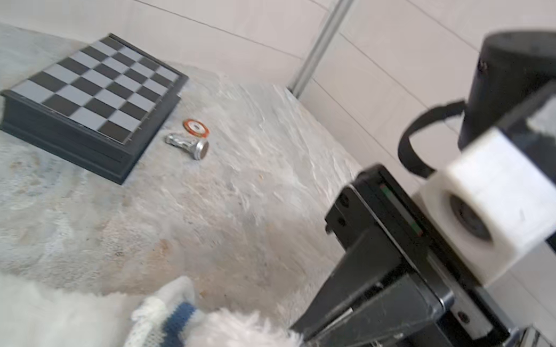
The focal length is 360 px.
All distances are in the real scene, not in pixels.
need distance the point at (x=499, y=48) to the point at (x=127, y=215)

33.3 cm.

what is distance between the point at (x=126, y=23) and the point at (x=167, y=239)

43.0 cm.

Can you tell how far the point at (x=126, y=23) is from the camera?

63.3 cm.

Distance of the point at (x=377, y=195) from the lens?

17.6 cm.

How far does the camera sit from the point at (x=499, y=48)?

17.9 cm.

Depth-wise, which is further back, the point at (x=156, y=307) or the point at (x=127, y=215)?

The point at (x=127, y=215).

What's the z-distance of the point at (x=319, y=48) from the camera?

93.7 cm.

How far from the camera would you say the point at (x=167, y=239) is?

36.3 cm.

